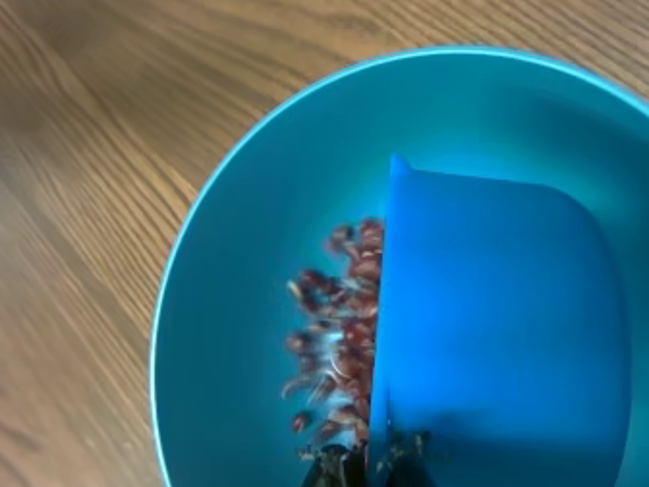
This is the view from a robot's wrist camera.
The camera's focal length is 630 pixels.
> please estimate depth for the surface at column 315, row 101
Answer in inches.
7.0
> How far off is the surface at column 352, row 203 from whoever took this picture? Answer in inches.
8.5
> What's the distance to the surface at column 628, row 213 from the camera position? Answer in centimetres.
16.4
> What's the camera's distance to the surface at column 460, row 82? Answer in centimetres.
16.7
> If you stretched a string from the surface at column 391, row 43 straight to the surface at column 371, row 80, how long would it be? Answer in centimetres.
12.0
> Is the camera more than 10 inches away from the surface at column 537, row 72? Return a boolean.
false
